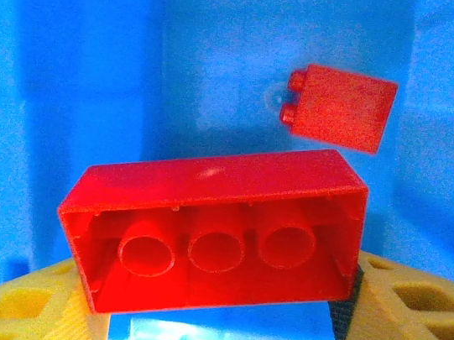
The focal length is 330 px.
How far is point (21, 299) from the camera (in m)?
0.070
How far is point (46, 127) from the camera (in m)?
0.087
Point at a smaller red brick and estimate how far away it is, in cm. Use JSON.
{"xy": [341, 107], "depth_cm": 14.4}
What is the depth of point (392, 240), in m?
0.173
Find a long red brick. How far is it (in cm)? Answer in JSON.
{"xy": [216, 232], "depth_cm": 6.8}
